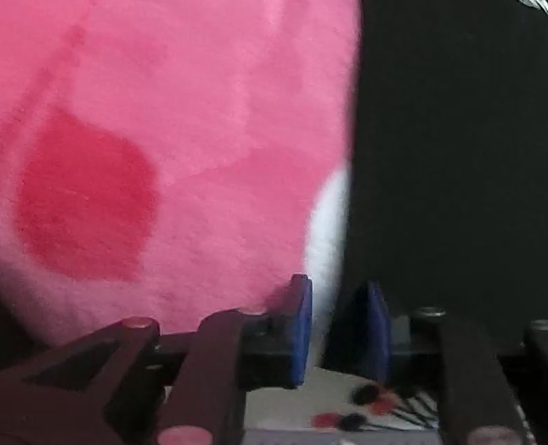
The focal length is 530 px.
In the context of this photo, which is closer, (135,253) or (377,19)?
(135,253)

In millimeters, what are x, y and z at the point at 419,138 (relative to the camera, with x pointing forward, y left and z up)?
(210, -61, 35)

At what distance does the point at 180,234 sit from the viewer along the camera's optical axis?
15.4 centimetres

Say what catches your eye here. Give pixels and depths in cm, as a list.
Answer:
- pink blanket (168,21): 17.6 cm
- black shirt (513,133): 25.1 cm

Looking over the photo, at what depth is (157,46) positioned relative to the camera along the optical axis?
16.9 centimetres

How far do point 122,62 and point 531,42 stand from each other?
301mm

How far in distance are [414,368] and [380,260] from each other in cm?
8.0

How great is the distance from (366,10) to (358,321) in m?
0.150

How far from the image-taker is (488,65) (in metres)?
0.274

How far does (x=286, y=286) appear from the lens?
162 millimetres

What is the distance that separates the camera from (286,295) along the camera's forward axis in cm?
14.8

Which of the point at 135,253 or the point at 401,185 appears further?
the point at 401,185

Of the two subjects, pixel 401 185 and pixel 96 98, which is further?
pixel 401 185

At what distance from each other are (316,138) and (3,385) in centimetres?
14.1

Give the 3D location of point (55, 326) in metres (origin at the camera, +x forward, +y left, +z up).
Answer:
(0.140, 0.064, -0.031)

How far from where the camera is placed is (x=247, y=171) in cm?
16.9

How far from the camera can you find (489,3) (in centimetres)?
32.6

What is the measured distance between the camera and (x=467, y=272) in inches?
7.47
